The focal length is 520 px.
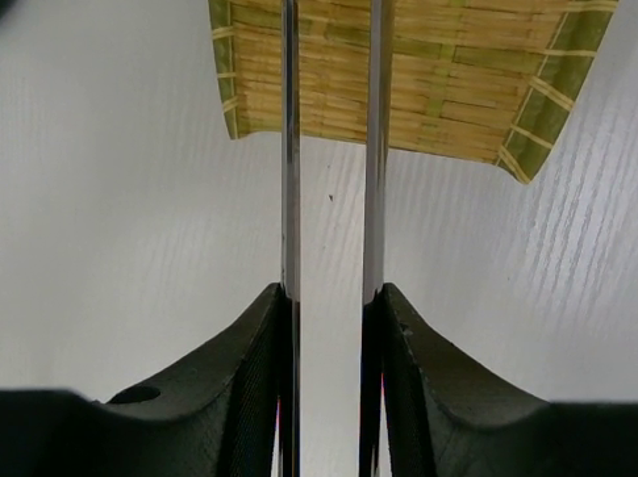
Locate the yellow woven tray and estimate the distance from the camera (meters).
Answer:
(476, 32), 0.193 meters

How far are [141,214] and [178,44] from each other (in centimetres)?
8.8

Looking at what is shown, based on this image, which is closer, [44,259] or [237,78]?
[237,78]

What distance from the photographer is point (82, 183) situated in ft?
0.903

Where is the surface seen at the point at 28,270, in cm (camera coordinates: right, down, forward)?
(-16.4, 1.8, 29.8)

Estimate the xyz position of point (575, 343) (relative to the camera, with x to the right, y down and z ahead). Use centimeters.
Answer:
(11.9, 4.9, 23.3)

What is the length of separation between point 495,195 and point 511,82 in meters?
0.055

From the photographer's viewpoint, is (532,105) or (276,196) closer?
(532,105)

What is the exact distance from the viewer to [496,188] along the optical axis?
0.736 feet

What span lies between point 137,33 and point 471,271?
0.195m

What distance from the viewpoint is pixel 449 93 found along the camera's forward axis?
197mm

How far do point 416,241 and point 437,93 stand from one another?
7.1cm

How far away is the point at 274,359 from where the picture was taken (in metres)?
0.096

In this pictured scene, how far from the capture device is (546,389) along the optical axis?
242 mm

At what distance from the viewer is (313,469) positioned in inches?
11.25

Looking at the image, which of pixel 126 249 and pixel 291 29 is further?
pixel 126 249

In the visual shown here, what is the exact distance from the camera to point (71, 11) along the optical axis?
0.253 m

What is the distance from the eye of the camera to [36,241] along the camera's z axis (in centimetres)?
29.2
